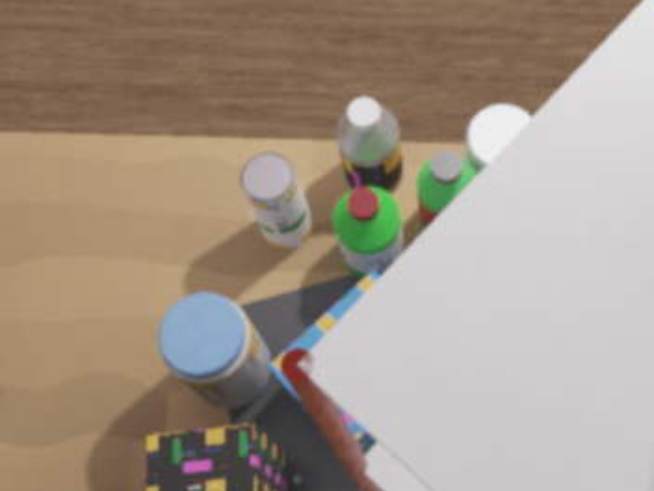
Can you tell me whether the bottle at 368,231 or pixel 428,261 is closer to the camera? pixel 428,261
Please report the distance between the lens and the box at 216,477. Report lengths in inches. 33.8 inches
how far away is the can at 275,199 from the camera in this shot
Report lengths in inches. 38.4 inches
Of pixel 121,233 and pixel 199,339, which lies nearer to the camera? pixel 199,339
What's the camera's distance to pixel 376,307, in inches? 17.5 inches
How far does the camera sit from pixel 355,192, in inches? 38.0 inches
